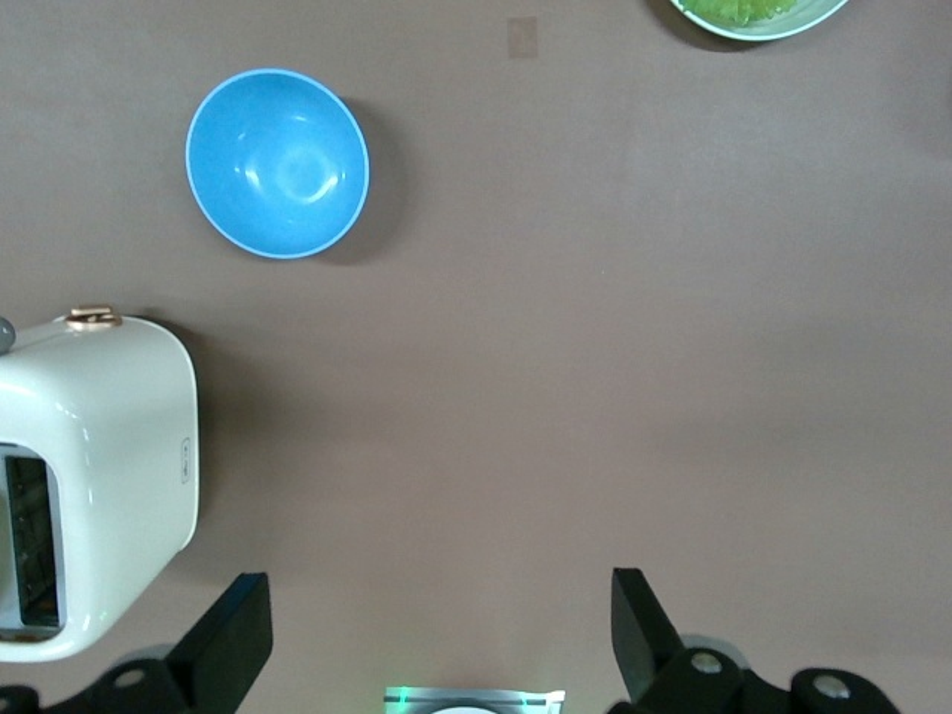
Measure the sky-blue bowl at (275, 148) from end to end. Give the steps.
True size ≈ 13.6 cm
Opposite edges: (277, 69), (277, 258)
Size in the image = 258 - 69 = 189 px
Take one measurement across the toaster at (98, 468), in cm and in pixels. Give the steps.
True size ≈ 24.9 cm
Opposite edges: (98, 307), (98, 637)
Size in the image = 637 - 307 = 330 px
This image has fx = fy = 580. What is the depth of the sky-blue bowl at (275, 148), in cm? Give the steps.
Depth = focal length * true size / size in the image = 580 * 13.6 / 189 = 41.7 cm
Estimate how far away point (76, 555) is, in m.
0.38
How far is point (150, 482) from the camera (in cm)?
44.4
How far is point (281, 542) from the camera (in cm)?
56.4
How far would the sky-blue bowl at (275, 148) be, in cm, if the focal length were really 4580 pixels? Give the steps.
Depth = focal length * true size / size in the image = 4580 * 13.6 / 189 = 329.6 cm
